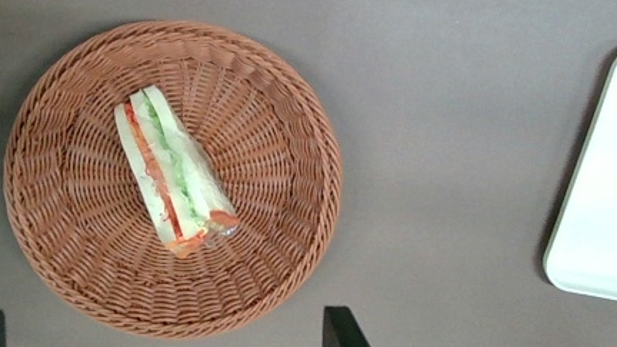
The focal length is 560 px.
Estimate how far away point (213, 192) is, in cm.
44.5
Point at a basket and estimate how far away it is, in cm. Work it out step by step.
Position in the image: (83, 227)
Edge pixels: (4, 179), (340, 179)
Apparent span = 340 − 4 = 336 px
Physical span ≈ 29.4 cm
Distance = focal length × physical span / apparent span = 560 × 29.4 / 336 = 49.0 cm
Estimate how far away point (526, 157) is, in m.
0.55
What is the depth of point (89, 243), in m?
0.53
